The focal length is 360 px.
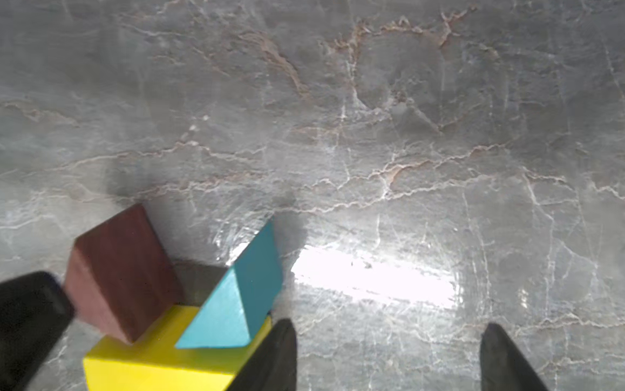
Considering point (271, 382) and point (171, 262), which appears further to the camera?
point (171, 262)

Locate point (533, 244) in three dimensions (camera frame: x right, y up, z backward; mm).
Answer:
(83, -18, -128)

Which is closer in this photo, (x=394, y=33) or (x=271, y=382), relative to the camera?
(x=271, y=382)

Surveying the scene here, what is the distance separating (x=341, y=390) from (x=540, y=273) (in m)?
0.099

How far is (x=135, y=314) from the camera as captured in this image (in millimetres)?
157

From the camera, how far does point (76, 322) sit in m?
0.201

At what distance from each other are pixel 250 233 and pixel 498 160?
101mm

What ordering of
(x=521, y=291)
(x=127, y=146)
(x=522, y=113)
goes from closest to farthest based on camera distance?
(x=522, y=113), (x=521, y=291), (x=127, y=146)

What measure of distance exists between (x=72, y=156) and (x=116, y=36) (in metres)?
0.052

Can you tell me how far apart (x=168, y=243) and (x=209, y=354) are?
0.046 m

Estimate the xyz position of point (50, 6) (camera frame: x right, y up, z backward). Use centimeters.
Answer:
(-9.5, 6.6, -14.7)

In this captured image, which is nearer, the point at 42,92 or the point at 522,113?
the point at 522,113

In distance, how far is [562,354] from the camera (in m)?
0.140

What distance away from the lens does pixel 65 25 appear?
14.8cm

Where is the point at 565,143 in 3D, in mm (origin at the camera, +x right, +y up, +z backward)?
(88, 16, -111)

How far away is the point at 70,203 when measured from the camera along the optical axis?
177 mm

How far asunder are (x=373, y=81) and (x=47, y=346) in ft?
0.384

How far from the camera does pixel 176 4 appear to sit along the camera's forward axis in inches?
5.24

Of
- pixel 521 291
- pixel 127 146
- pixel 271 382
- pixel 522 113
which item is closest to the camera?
pixel 271 382

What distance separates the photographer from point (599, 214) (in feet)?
0.383

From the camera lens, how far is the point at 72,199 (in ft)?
0.579

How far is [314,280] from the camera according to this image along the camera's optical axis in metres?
0.158

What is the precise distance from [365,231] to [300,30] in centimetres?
7.4
